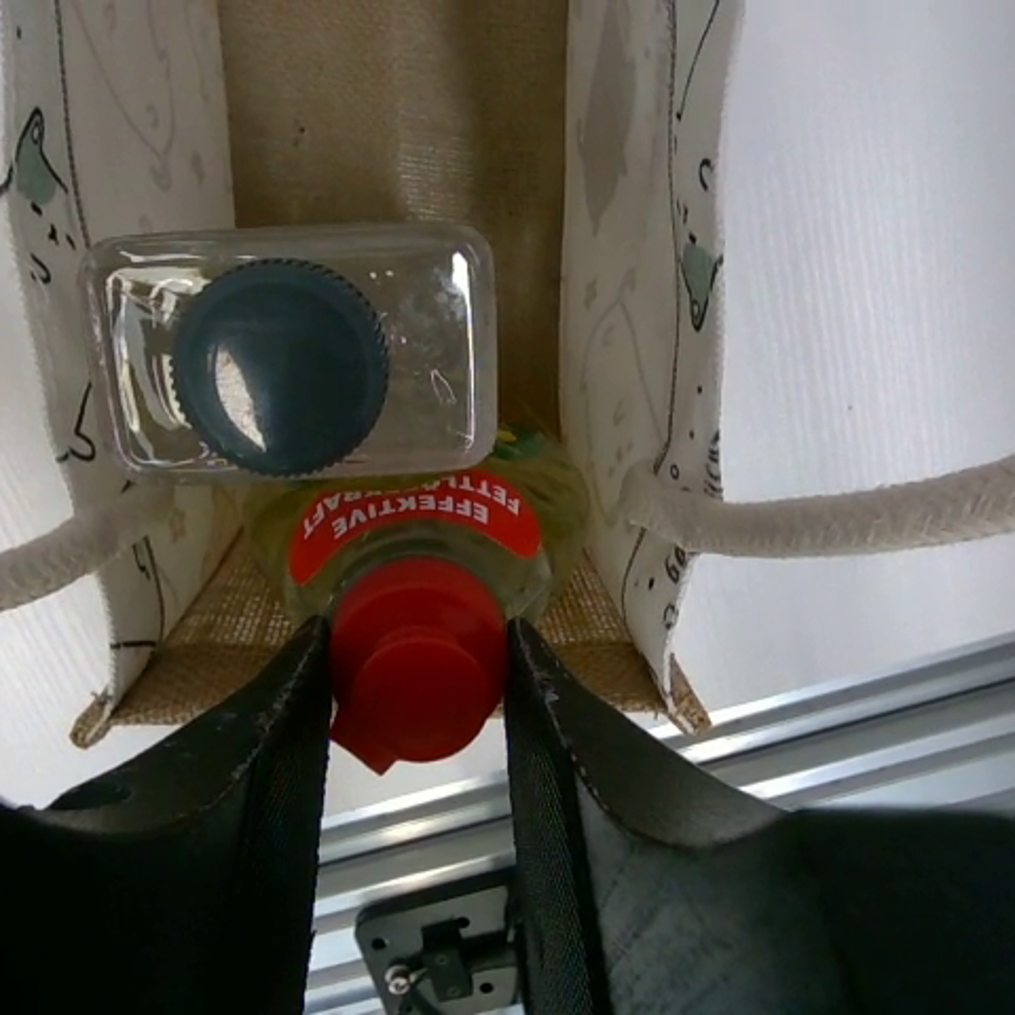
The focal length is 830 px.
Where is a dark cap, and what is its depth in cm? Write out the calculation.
Location: (282, 349)
Edge pixels: (174, 367), (388, 367)
Size in the image = 388 − 174 = 214 px
Real size ≈ 3.4 cm
Depth = focal length × real size ÷ size in the image = 830 × 3.4 ÷ 214 = 13.2 cm
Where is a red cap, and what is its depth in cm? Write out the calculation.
Location: (419, 629)
Edge pixels: (416, 559), (421, 759)
Size in the image = √((421 − 416)² + (759 − 559)²) = 200 px
Real size ≈ 3.4 cm
Depth = focal length × real size ÷ size in the image = 830 × 3.4 ÷ 200 = 14.1 cm
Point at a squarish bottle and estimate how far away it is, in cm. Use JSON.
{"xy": [419, 569], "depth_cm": 14.3}
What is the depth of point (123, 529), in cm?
17.0
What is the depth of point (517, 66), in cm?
27.5
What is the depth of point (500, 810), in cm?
37.8
